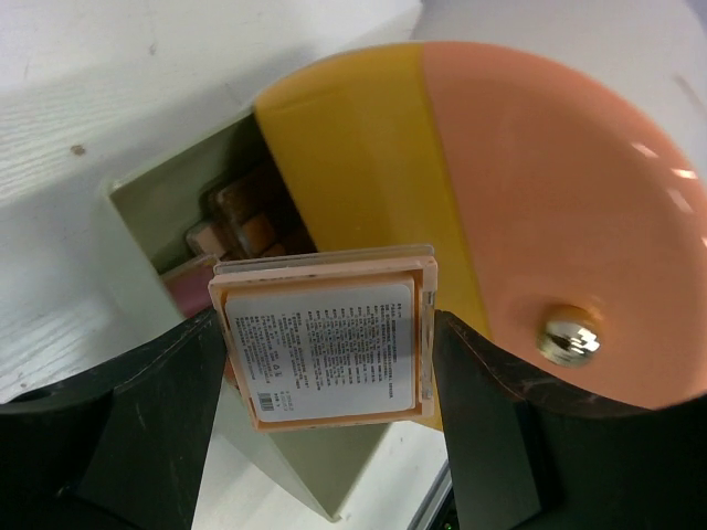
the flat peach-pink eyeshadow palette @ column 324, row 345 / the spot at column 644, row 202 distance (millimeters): 108
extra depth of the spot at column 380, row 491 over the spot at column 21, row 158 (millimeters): 250
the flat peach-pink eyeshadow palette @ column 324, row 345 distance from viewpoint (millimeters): 144
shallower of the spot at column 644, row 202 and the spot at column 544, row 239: spot at column 644, row 202
